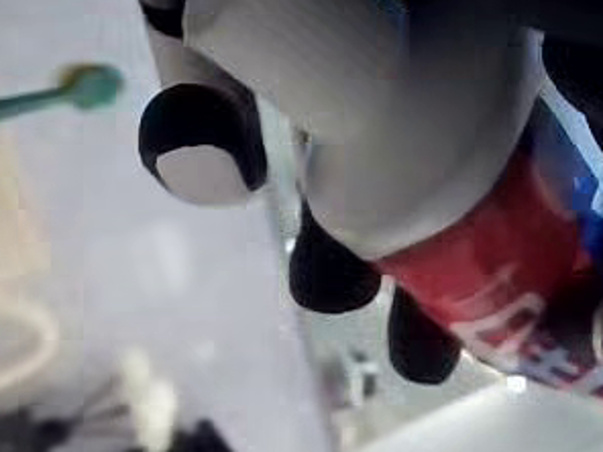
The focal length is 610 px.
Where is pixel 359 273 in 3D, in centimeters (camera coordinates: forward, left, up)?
(12.8, -1.2, -1.0)

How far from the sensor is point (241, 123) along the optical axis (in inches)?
4.46

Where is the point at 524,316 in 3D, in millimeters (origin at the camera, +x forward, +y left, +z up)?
(95, -36, -15)

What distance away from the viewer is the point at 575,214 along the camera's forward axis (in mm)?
86

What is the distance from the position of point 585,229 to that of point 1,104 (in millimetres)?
227

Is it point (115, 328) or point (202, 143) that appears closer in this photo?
point (202, 143)

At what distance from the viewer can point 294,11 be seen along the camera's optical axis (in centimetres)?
7.6

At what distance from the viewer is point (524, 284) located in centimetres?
9.1

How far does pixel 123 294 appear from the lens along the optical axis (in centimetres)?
52.4

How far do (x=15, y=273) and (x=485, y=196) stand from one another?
0.423ft

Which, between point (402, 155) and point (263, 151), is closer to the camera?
point (402, 155)

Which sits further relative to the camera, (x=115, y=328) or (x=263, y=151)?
(x=115, y=328)

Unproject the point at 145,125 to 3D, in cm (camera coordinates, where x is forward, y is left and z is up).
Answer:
(11.3, 2.6, 1.7)

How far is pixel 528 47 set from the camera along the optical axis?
0.078 metres

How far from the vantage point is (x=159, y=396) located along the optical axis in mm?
546

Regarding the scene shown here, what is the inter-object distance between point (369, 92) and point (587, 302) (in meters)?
0.049

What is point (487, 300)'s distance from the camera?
0.308ft

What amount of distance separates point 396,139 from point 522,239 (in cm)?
2.4

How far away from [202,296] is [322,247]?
0.438m

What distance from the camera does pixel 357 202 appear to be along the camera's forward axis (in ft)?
0.286

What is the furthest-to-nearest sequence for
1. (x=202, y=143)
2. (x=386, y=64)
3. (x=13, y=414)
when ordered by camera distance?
(x=13, y=414)
(x=202, y=143)
(x=386, y=64)

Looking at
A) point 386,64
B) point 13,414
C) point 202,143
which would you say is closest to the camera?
point 386,64

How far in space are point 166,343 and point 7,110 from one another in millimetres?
324
